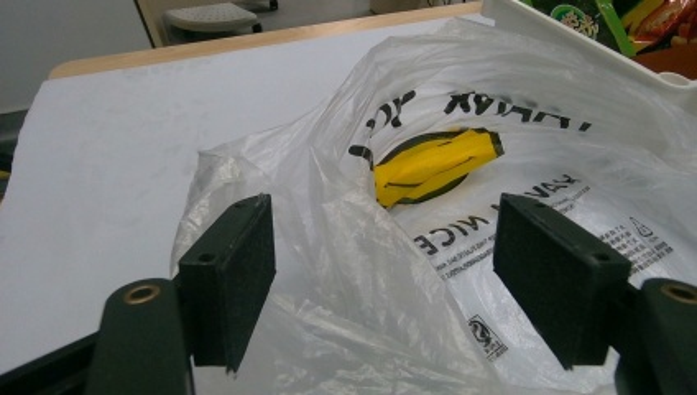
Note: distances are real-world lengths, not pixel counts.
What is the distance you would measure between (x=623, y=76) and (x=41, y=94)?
475mm

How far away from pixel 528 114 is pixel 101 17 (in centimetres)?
134.6

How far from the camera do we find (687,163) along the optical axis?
221 millimetres

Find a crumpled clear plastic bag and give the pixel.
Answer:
(459, 148)

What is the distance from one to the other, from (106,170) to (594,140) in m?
0.351

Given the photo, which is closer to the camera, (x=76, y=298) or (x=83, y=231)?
(x=76, y=298)

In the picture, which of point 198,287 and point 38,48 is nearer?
point 198,287

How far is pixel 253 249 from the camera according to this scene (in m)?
0.083

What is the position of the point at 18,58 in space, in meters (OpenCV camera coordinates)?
(-1.006, -0.423, 1.084)

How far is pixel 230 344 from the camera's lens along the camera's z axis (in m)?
0.069

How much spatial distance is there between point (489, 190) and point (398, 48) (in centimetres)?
12.5

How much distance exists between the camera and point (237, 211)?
90 millimetres

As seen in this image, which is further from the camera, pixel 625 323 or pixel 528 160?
pixel 528 160

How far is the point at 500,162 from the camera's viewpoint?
10.78 inches

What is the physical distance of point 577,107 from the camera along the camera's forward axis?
231 millimetres

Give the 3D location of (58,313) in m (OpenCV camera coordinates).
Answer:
(-0.154, 0.062, 0.188)

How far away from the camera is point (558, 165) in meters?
0.267

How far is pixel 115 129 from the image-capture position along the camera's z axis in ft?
0.972
